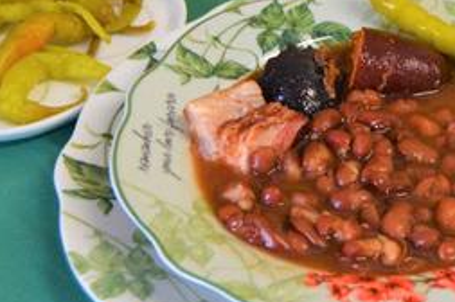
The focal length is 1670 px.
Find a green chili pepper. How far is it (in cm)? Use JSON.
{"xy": [441, 40], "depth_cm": 73.5}
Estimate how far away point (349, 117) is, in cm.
70.2
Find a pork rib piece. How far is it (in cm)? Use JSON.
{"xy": [258, 133], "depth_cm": 67.5}
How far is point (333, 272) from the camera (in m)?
0.62
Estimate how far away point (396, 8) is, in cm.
73.8
